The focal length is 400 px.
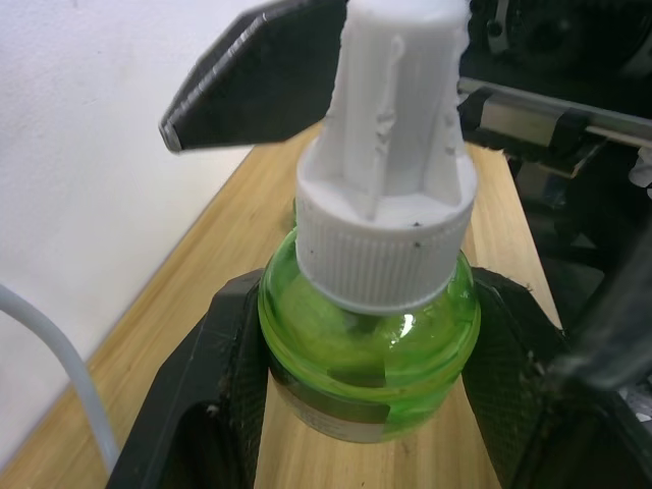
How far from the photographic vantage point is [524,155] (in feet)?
0.333

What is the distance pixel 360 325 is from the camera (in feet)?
0.204

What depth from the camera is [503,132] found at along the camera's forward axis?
10.4cm

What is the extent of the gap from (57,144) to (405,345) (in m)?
0.246

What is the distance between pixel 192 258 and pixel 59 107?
13.4 centimetres

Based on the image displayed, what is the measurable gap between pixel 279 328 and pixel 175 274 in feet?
0.831

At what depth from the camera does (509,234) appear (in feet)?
1.185

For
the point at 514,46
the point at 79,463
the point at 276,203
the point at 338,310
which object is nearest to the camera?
the point at 338,310

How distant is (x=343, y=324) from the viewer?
0.063 meters

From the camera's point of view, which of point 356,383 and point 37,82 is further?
point 37,82

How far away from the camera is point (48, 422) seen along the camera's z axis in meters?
0.209

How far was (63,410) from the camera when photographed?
0.702 feet

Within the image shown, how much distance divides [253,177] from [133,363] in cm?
23.0

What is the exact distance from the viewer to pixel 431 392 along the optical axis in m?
0.067

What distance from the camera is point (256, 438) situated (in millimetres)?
68

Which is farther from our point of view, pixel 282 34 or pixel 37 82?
pixel 37 82

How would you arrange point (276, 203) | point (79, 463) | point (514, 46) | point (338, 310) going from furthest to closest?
point (276, 203) → point (79, 463) → point (514, 46) → point (338, 310)

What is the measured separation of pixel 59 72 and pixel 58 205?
7.5 cm

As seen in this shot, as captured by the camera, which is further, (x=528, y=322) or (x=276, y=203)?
(x=276, y=203)

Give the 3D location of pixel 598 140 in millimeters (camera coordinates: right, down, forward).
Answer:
(63, -24, 92)

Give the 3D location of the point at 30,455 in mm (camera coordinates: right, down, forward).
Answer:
(-147, 106, 198)

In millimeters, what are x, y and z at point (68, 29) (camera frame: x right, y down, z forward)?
(-144, -120, 223)
